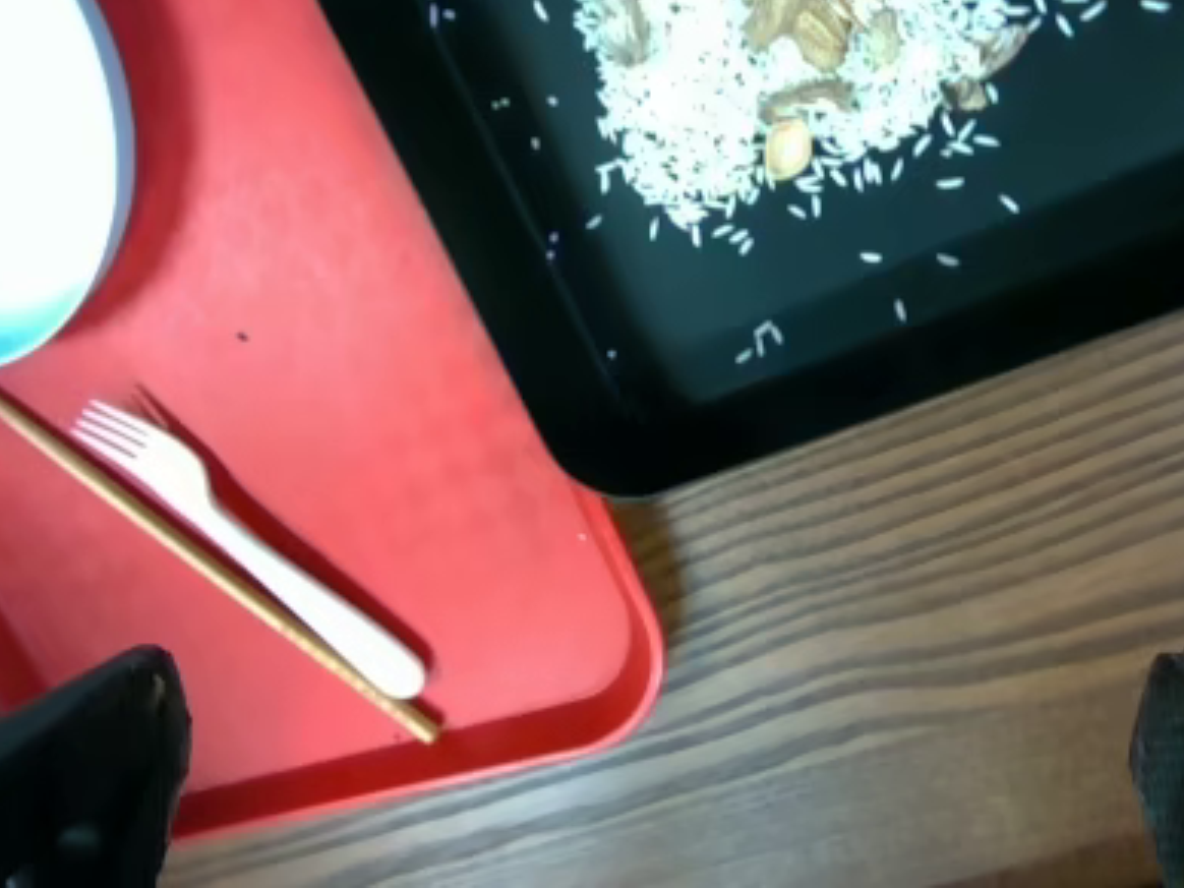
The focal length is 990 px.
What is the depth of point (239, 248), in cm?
33.6
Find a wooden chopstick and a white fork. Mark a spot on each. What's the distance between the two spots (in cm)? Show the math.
Wooden chopstick: at (35, 431), depth ≈ 37.5 cm
White fork: at (157, 459), depth ≈ 36.3 cm
Offset across the image ≈ 5.4 cm
Depth offset = 37.5 - 36.3 = 1.2 cm
Total distance = √(offset across the image² + depth offset²) = √(5.4² + 1.2²) = 5.5 cm
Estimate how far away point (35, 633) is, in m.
0.415
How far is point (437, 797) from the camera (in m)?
0.390
